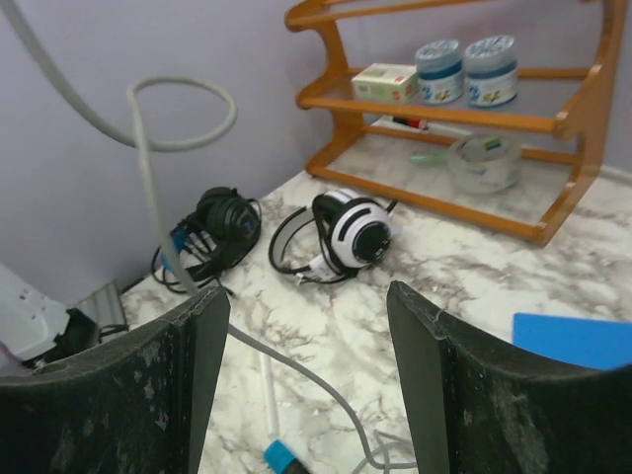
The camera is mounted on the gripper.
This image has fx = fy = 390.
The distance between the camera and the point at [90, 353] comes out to 7.8 cm.
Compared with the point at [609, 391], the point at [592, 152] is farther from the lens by 48.4 cm.
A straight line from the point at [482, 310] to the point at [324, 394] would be 22.1 cm long.
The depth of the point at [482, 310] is 47.9 cm.
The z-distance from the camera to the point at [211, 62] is 73.9 cm.
